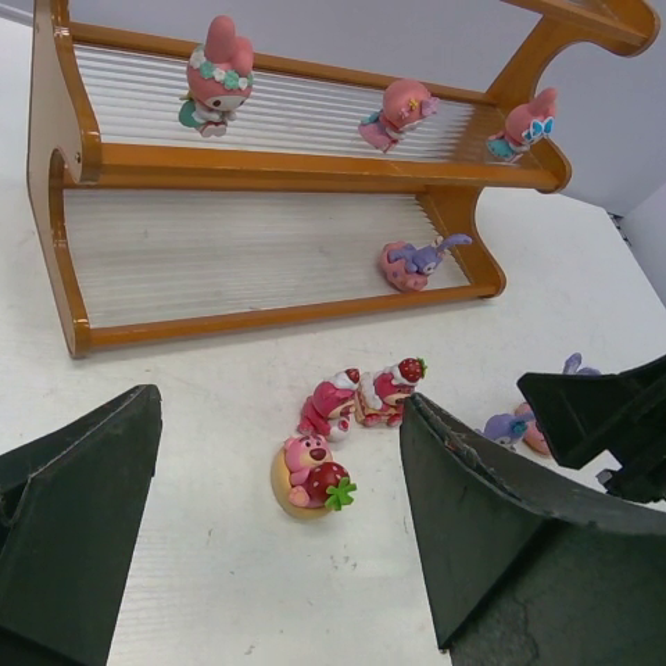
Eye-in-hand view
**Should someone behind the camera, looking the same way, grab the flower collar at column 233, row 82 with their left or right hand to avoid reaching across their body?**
left

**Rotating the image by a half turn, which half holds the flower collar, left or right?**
right

